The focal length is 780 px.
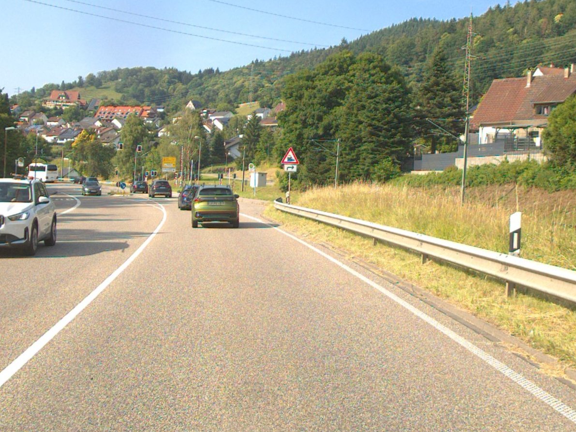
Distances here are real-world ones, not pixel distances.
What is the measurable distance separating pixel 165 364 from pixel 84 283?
5.71 metres

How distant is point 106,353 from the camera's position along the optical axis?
711 centimetres

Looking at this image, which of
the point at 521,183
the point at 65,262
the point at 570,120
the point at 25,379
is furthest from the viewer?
the point at 521,183

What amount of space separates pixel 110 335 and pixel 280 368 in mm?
2165

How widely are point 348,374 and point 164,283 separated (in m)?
6.27

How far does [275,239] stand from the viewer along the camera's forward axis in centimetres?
2212

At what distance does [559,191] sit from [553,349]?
176 ft

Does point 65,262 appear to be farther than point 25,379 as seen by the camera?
Yes

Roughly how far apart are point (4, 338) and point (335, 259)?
9.43 m

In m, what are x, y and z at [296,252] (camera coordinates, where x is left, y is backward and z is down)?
(-0.19, -18.03, 0.80)

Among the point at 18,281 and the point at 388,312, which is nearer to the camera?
the point at 388,312

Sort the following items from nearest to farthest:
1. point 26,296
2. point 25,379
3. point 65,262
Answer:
1. point 25,379
2. point 26,296
3. point 65,262

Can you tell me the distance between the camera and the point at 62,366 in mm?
6526

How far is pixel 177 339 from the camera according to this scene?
7.84 m

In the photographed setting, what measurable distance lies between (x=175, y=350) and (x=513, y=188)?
201 ft

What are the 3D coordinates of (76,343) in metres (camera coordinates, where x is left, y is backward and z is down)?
(2.05, -7.54, 1.17)

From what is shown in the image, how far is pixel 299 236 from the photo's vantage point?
23.6 meters

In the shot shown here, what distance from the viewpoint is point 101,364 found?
6.66 meters

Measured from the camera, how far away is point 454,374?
6498 mm

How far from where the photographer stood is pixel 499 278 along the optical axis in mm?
10468

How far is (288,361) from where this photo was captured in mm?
6949

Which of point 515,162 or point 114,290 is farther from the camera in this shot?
point 515,162

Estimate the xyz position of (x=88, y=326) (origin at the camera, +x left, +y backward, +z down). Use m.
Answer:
(2.14, -8.37, 1.13)
